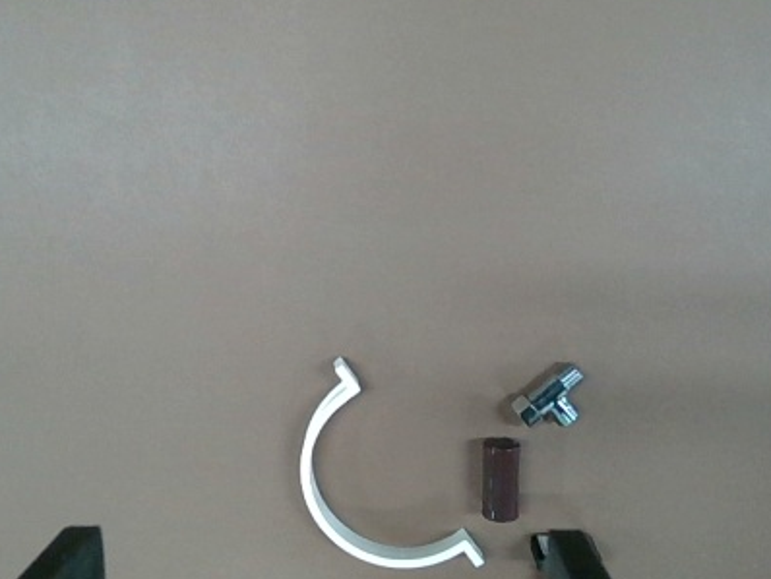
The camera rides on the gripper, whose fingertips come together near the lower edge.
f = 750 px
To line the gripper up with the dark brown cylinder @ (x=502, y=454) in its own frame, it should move 4 inches to the right and 4 inches down.
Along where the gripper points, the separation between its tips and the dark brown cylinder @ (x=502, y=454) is 16 inches.
